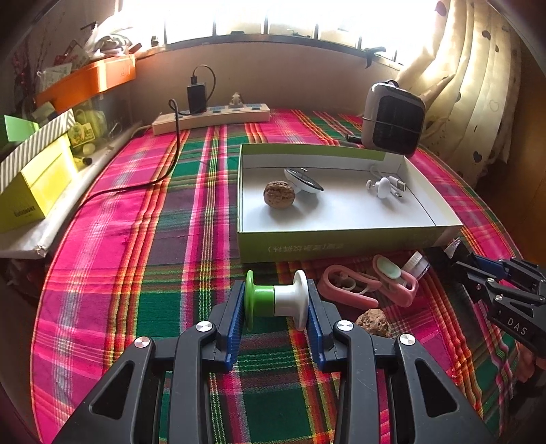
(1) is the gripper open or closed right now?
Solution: it's closed around an object.
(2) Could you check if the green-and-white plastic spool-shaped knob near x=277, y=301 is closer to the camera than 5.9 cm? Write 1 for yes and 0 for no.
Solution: 0
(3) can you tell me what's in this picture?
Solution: a black and blue gripper holds a green-and-white piece over a plaid tablecloth, with a shallow box, walnuts, pink-handled scissors and other odds and ends around it.
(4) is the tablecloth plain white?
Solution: no, it's a colourful plaid pattern.
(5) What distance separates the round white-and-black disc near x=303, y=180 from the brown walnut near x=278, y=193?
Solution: about 3.1 cm
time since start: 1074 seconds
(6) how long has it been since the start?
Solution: 1074 seconds
